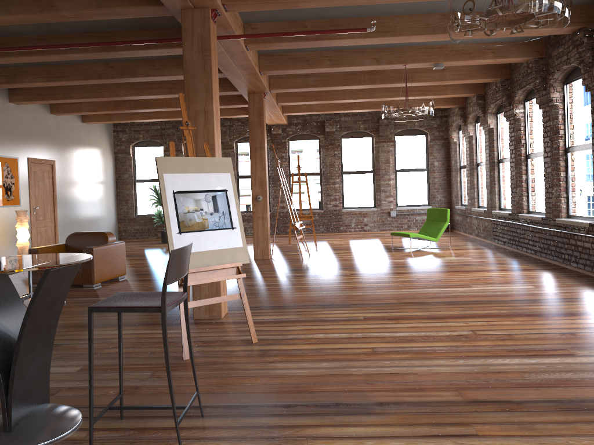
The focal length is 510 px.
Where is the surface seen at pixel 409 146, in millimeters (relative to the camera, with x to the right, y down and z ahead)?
(3120, -1460, 14285)

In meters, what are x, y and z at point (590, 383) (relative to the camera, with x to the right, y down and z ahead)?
(1.79, 1.13, 3.14)

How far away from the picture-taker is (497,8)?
3268 mm

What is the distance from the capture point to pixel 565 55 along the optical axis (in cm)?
711

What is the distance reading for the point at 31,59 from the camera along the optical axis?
684cm

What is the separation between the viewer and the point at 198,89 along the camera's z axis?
5.07 metres

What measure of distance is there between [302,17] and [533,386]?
16.0 ft

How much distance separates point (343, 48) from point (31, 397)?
6.42 m

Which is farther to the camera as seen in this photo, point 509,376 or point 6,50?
point 6,50

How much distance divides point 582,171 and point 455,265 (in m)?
2.22

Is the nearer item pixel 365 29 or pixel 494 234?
pixel 365 29

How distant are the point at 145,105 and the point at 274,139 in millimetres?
4127

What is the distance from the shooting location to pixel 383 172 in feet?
46.5

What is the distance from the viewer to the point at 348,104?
12.3 metres

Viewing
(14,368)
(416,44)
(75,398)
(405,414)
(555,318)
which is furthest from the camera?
(416,44)

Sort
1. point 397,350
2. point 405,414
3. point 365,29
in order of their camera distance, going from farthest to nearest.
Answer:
point 365,29 → point 397,350 → point 405,414

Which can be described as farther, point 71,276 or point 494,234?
point 494,234

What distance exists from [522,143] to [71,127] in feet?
32.1

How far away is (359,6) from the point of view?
238 inches

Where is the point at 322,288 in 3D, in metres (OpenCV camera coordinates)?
(0.32, 1.14, 6.47)

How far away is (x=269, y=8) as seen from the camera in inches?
208

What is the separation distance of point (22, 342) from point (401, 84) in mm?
8045

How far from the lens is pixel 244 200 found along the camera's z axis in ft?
47.7
